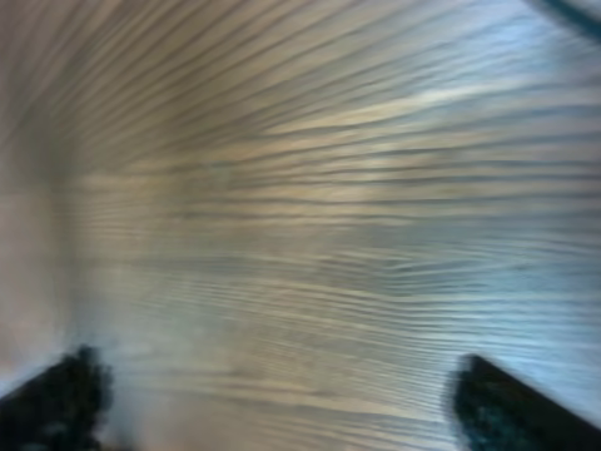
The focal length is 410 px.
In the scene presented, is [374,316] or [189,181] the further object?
[189,181]

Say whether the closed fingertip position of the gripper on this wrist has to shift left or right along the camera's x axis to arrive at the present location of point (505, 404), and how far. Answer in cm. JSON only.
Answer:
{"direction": "right", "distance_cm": 4.2}

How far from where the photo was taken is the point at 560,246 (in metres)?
0.156

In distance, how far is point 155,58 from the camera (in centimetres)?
23.5

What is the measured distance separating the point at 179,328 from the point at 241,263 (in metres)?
0.108

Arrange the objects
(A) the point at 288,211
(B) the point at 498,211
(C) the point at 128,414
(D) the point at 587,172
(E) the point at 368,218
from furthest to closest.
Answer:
1. (C) the point at 128,414
2. (A) the point at 288,211
3. (E) the point at 368,218
4. (B) the point at 498,211
5. (D) the point at 587,172

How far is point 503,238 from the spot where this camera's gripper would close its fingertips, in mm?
114

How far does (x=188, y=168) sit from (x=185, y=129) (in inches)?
0.96

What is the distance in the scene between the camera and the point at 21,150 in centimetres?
37.0

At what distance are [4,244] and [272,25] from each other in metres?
0.472

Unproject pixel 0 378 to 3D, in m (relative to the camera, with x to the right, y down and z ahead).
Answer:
(-0.566, 0.290, 0.743)

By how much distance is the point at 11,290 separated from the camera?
0.528m

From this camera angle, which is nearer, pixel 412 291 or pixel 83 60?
pixel 412 291

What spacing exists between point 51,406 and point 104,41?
0.252 meters

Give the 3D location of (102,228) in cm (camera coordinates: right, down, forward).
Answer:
(-16.8, 0.3, 33.8)

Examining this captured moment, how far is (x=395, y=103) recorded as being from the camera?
6.70 inches

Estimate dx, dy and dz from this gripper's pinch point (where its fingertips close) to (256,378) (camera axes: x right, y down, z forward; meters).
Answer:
(-0.029, 0.076, 0.196)

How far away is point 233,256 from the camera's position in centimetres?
25.9

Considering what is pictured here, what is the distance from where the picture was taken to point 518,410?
7.3cm

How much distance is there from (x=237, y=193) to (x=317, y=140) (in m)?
0.065

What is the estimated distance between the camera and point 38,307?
495mm

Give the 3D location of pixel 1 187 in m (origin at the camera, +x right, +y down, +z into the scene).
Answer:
(-0.323, -0.041, 0.426)

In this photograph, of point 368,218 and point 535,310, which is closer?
point 535,310

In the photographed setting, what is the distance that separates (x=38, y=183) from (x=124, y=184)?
0.468ft

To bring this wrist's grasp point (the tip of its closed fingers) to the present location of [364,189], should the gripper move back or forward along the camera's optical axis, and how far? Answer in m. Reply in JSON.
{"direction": "forward", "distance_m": 0.097}

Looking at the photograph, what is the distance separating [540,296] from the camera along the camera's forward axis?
166mm

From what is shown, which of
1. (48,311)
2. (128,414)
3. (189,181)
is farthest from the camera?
(48,311)
